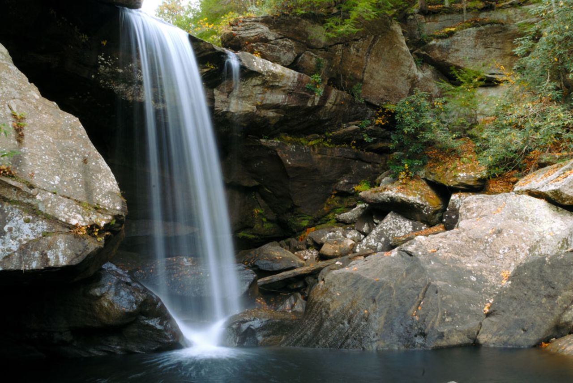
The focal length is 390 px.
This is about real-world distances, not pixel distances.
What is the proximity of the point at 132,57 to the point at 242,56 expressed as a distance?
9.84 ft

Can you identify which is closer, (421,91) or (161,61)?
(161,61)

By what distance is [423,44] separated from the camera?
15422mm

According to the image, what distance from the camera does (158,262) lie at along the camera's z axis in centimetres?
1084

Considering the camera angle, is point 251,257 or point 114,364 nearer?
point 114,364

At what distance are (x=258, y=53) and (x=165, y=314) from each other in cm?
835

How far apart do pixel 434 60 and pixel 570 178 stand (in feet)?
27.4

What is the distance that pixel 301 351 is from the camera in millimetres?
7441

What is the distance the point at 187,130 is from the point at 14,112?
15.9 feet

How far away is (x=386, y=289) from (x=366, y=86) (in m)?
8.46

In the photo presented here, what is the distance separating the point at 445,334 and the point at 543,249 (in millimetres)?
3008

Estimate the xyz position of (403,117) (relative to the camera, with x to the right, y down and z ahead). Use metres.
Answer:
(3.94, -2.50, 13.11)

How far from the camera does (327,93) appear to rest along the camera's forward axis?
42.1ft

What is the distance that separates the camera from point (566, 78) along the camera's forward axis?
1091cm

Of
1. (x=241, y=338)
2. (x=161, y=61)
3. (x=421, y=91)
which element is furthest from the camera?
(x=421, y=91)

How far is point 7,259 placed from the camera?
17.5 feet

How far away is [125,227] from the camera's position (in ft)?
39.4

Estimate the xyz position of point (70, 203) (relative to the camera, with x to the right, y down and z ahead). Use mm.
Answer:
(-3369, 185, 6066)

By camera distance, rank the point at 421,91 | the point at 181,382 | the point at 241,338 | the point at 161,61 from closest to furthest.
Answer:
the point at 181,382 < the point at 241,338 < the point at 161,61 < the point at 421,91

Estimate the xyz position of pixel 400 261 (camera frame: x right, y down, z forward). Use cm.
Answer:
(245, 151, 833)

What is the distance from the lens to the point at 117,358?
7.22 m

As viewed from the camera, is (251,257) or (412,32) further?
(412,32)

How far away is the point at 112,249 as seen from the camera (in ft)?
22.8
